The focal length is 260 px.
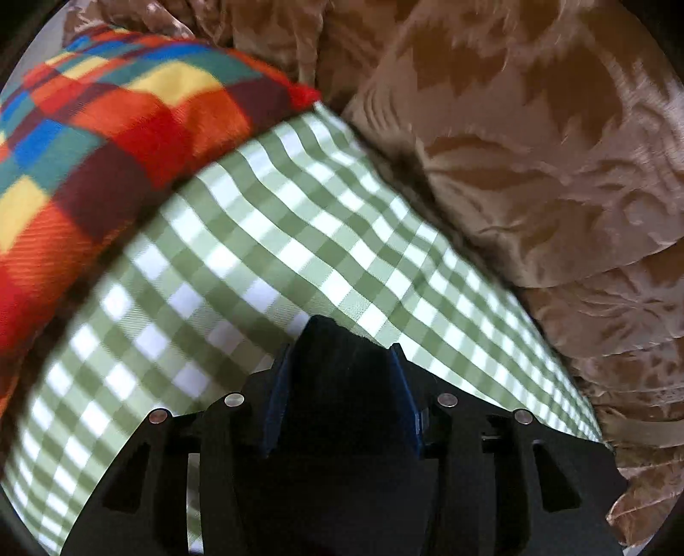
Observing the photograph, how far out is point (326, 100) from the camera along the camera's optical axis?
0.17 metres

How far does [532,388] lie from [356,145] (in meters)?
0.25

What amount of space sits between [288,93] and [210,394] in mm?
174

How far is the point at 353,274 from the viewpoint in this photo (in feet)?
0.48

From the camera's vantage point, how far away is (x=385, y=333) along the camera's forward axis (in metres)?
0.14

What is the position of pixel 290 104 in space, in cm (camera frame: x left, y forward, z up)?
(3.2, 13.2, 11.2)

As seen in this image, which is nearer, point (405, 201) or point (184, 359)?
point (184, 359)

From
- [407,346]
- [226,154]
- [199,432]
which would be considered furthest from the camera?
[407,346]

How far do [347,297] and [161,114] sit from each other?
0.434ft

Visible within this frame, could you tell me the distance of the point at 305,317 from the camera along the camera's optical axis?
0.13 m

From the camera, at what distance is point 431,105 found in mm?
112

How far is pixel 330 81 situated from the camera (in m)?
0.16

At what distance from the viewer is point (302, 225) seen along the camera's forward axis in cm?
14.3

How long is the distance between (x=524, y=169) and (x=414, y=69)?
7.8cm

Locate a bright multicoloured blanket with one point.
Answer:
[107, 128]

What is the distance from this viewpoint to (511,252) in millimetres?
165

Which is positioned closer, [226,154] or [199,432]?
[199,432]

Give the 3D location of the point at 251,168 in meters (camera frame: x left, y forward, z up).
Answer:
(0.051, 0.132, 0.066)
